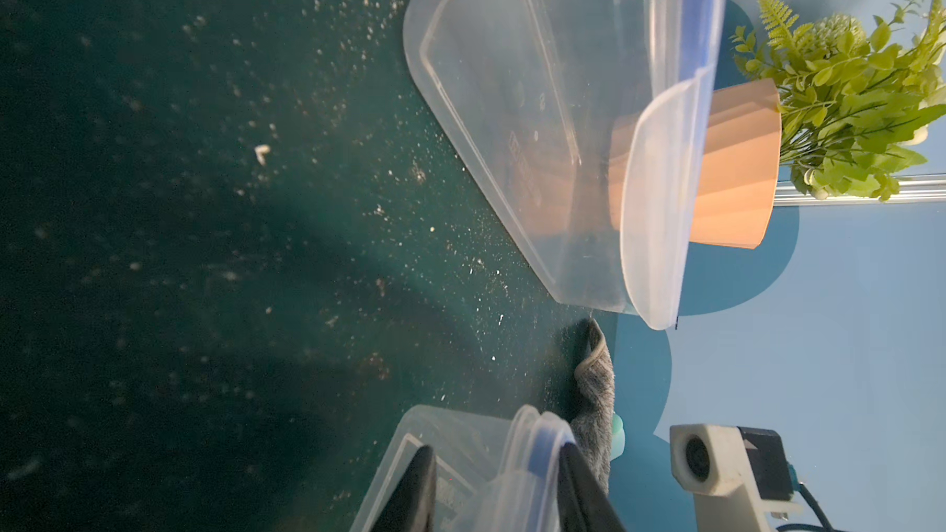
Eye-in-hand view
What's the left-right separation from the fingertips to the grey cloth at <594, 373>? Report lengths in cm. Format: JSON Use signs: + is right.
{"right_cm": 9.4}
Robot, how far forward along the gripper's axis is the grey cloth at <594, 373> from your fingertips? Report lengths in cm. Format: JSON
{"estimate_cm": 18.9}
